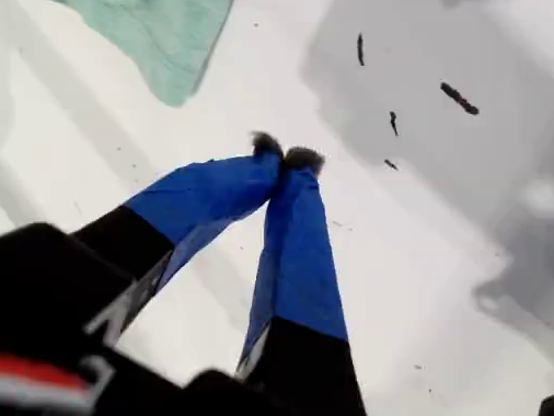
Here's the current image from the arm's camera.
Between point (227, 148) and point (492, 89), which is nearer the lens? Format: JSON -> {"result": "point (492, 89)"}
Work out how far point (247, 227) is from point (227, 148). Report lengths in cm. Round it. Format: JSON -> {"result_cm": 5}
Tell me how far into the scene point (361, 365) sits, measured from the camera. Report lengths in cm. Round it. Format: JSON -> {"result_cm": 26}
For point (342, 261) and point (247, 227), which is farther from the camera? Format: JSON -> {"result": "point (247, 227)"}
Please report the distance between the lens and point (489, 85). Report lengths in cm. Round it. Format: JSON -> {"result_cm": 17}
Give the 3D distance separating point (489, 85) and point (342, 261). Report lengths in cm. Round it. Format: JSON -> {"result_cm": 10}
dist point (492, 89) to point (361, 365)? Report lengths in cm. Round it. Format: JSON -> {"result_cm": 15}
